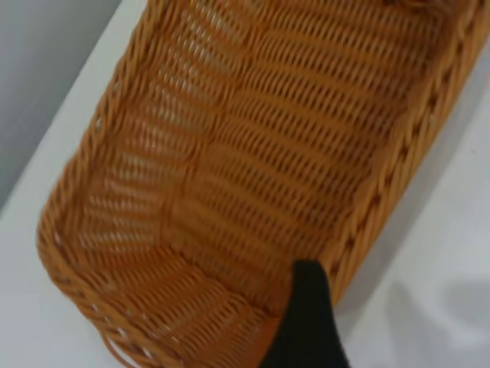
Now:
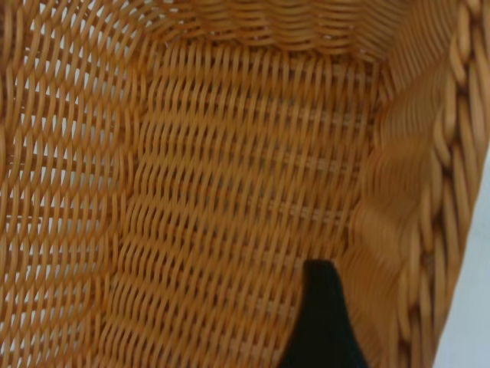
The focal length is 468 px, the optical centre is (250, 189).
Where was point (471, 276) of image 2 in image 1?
[469, 179]
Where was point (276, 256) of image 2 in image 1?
[331, 141]
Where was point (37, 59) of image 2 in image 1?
out of view
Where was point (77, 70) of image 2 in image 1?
out of view
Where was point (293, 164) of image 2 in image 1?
[363, 78]
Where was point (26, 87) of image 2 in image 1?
out of view
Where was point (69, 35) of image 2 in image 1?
out of view
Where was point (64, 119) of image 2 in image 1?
[216, 11]
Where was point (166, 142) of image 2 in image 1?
[276, 50]
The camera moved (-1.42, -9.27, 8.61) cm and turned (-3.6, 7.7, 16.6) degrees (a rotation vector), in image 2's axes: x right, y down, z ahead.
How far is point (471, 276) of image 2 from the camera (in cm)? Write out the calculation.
In image 1: (469, 179)
Lens distortion: small
With the camera's turn undone = (469, 179) rotated by (3.6, -7.7, -16.6) degrees = (383, 100)
Parallax in y = 100 - 276 = -176 px
Pixels from centre = 100 - 189 = -89 px
Depth = (focal length * move down - pixels from centre * move ahead) / parallax = (468 * (-9.27) - (-89) * 8.61) / (-176) = (-4338.36 - (-766.29)) / (-176) = -3572.07 / (-176) = 20.3 cm
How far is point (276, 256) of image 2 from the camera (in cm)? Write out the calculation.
In image 1: (331, 141)
Lens distortion: small
With the camera's turn undone = (331, 141) rotated by (3.6, -7.7, -16.6) degrees = (247, 100)
Parallax in y = 100 - 256 = -156 px
Pixels from centre = 100 - 189 = -89 px
Depth = (focal length * move down - pixels from centre * move ahead) / parallax = (468 * (-9.27) - (-89) * 8.61) / (-156) = (-4338.36 - (-766.29)) / (-156) = -3572.07 / (-156) = 22.9 cm
